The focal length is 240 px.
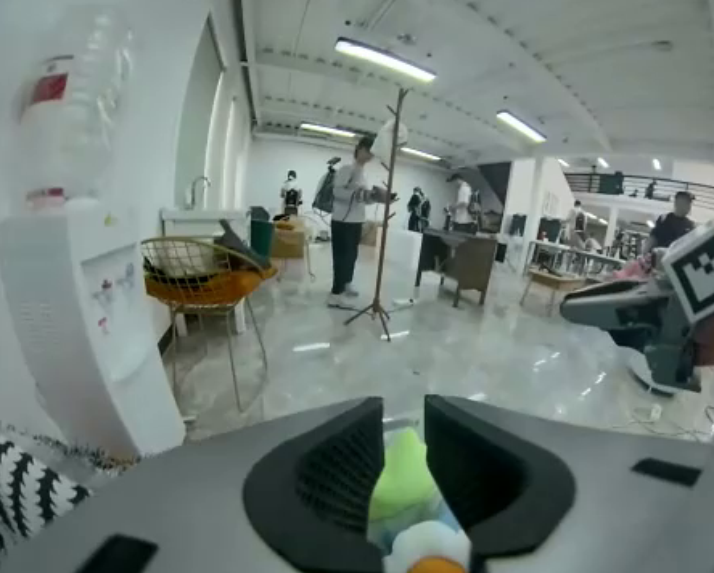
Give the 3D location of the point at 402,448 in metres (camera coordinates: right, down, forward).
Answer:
(0.116, 0.468, 0.615)

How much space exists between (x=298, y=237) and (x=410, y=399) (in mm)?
3295

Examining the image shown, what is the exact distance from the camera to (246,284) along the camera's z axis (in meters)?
0.923

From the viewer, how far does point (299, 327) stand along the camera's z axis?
5.838 feet

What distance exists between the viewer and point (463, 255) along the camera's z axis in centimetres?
232.7

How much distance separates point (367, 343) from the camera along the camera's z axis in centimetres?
159.7

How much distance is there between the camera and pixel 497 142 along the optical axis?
4322 mm

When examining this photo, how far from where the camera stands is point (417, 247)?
3832 millimetres

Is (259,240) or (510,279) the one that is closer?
(259,240)

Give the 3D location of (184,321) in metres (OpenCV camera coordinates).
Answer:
(-1.211, 0.235, 1.569)

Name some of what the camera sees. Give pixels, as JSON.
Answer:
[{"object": "water dispenser", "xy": [71, 314]}]

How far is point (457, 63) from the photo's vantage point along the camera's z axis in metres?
2.247

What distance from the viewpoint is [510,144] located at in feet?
13.463

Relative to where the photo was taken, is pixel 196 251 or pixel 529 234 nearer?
pixel 196 251

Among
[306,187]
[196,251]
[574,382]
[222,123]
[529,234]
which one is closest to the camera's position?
[196,251]

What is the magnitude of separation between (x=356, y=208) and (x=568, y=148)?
4474 mm

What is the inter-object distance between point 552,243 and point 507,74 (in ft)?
10.994

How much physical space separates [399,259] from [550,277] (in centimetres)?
252.6
